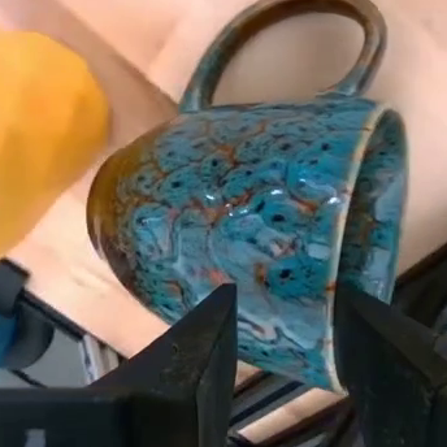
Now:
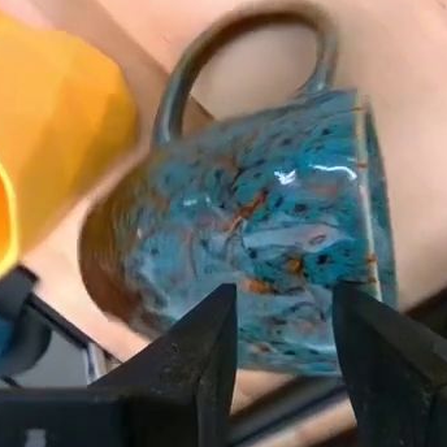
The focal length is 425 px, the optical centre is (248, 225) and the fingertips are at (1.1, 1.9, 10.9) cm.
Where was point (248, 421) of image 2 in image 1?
[242, 402]
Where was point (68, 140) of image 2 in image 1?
[37, 140]
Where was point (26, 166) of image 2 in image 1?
out of view
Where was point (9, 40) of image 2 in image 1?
out of view
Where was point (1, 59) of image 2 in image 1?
out of view
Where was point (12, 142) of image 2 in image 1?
out of view
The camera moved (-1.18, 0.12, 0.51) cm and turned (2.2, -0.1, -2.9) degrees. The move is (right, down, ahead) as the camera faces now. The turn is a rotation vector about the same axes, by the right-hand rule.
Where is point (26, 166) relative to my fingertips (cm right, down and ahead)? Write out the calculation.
Same point in image 1: out of view, so can't triangulate
Depth by eye ≈ 13.3 cm
Right of the camera = (x - centre x) · depth / focal length = (26 - 248) · 13.3 / 425 = -6.9 cm
Down from the camera = (y - centre y) · depth / focal length = (166 - 225) · 13.3 / 425 = -1.8 cm
From the fingertips = (right, down, depth) - fingertips = (-6.9, -1.8, 13.3) - (1.1, 1.9, 10.9) = (-8.0, -3.7, 2.4) cm
Between the fingers? no
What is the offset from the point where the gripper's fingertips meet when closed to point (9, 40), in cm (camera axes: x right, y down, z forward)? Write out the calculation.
Same point in image 1: out of view, so can't triangulate
Depth by eye ≈ 15.4 cm
Right of the camera ≈ -8.8 cm
Down from the camera ≈ -6.8 cm
From the fingertips = (right, down, depth) - fingertips = (-8.8, -6.8, 15.4) - (1.1, 1.9, 10.9) = (-9.9, -8.7, 4.5) cm
Between the fingers? no
